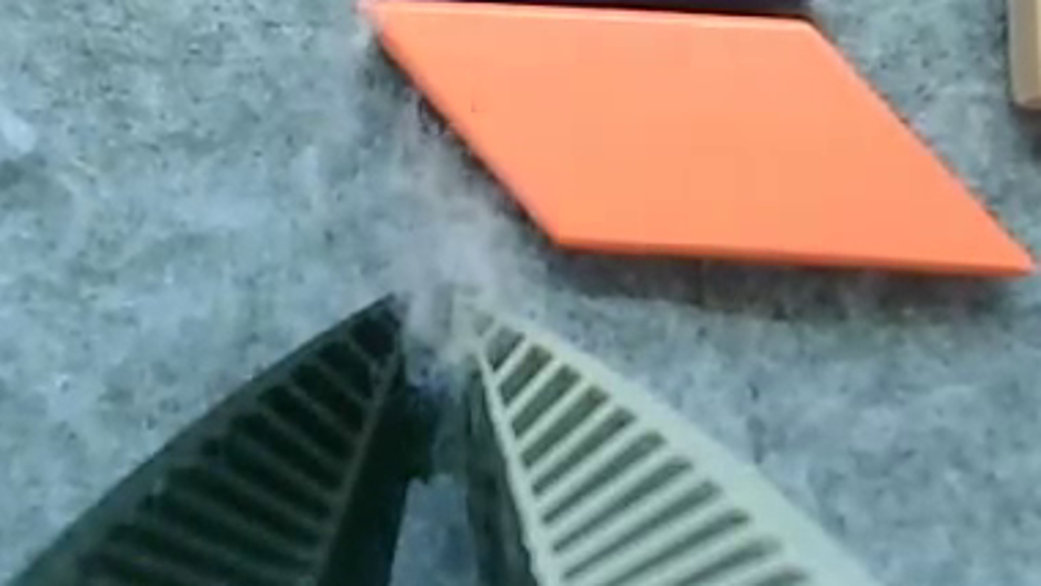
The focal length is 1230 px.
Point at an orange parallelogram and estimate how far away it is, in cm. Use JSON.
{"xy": [645, 132], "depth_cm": 12.6}
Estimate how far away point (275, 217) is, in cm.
13.6
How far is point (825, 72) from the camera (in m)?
0.126
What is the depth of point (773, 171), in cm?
12.5
